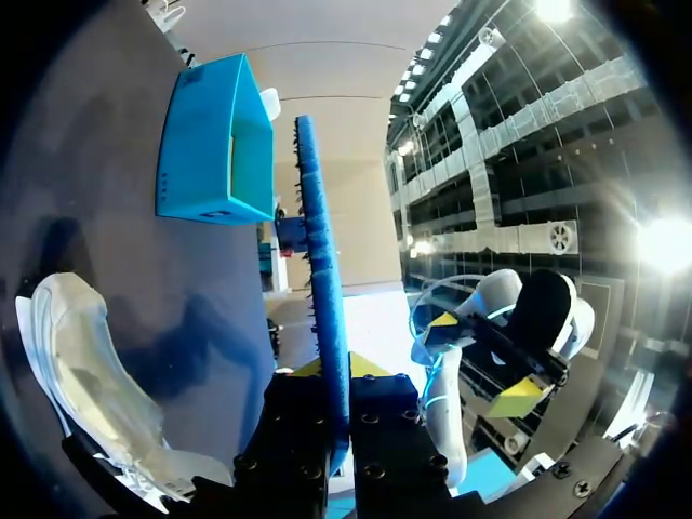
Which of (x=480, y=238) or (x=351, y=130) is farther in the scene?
(x=480, y=238)

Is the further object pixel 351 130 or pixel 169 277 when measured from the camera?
pixel 351 130

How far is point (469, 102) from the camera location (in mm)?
3767

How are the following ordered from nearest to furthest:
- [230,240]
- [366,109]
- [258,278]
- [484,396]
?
[230,240] < [258,278] < [366,109] < [484,396]

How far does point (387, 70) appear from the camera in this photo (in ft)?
4.844

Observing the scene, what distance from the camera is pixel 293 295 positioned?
2279 millimetres

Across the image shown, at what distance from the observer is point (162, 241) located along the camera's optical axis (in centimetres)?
29.1

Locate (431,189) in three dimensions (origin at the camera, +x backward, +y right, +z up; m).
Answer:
(-5.948, 2.513, 2.143)

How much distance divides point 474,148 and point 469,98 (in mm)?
1349

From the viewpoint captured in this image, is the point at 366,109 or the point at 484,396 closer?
the point at 366,109

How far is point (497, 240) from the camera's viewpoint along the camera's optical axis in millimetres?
4045

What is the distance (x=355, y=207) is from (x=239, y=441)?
2.353 m

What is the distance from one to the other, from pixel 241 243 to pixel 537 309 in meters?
0.794

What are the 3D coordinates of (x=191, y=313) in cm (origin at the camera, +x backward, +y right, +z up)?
(-37.3, -29.9, -9.5)

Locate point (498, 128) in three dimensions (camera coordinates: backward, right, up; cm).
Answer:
(-323.2, 316.0, 278.7)

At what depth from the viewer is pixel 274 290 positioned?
5.774 feet

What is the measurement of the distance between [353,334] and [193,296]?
1716 mm

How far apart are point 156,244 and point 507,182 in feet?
17.737

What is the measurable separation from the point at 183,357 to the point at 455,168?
6.043m

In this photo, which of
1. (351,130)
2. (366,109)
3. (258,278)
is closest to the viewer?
(258,278)

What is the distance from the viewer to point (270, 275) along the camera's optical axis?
1770 millimetres

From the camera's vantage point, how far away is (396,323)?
1.999m

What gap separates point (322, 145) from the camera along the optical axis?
7.718ft
